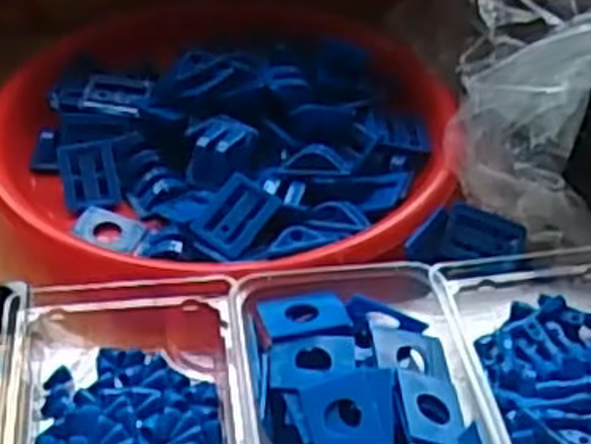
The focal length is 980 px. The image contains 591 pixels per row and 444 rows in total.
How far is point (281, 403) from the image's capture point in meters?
0.465

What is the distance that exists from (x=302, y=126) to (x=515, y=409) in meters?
0.240

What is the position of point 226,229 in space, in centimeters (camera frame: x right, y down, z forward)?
(-4.0, 0.5, 56.3)

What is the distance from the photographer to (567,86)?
57.2 cm

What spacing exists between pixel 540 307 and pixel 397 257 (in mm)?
80

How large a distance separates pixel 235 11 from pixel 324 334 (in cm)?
39.9

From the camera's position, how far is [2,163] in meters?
0.603

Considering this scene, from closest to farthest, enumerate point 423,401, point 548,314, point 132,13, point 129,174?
1. point 423,401
2. point 548,314
3. point 129,174
4. point 132,13

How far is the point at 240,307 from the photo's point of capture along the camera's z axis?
500 mm

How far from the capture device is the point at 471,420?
1.514ft

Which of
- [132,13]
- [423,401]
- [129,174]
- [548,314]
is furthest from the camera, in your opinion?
[132,13]

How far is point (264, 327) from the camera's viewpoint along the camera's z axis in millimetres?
494

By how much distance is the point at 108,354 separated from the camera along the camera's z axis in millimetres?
513

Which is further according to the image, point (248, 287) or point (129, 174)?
point (129, 174)

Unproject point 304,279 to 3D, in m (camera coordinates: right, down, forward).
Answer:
(0.004, 0.030, 0.516)

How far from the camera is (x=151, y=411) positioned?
18.94 inches

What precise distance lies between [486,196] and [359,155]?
0.081 metres

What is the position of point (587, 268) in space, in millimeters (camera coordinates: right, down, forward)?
(162, 26, 560)

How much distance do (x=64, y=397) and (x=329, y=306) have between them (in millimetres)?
143

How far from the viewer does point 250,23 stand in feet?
2.668

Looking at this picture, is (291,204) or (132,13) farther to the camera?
(132,13)

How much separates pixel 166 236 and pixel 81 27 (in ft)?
0.928

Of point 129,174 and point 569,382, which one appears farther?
point 129,174
